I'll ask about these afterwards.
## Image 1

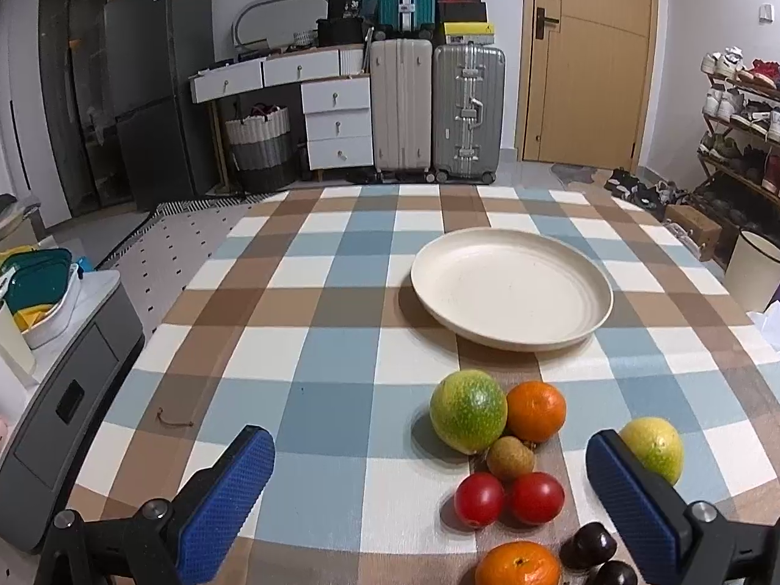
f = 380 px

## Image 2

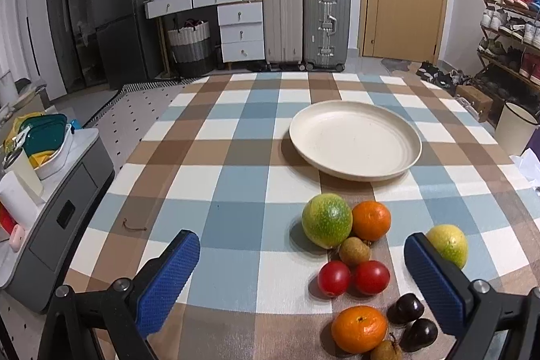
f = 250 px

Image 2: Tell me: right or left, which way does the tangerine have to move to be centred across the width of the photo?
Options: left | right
left
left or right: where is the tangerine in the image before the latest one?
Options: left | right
right
